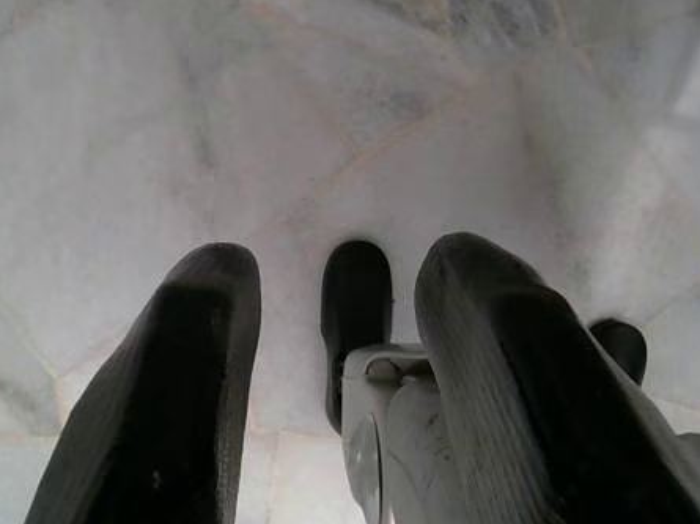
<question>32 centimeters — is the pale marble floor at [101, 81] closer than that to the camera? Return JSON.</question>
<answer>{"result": false}</answer>
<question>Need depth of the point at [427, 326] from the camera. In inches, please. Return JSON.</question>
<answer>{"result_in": 4.0}</answer>
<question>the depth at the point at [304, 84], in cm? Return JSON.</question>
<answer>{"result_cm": 64.7}</answer>
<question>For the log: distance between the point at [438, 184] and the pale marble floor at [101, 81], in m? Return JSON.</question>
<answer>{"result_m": 0.360}</answer>
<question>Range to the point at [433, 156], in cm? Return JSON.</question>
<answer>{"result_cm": 66.4}</answer>
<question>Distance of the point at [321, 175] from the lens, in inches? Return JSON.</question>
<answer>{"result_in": 25.7}</answer>
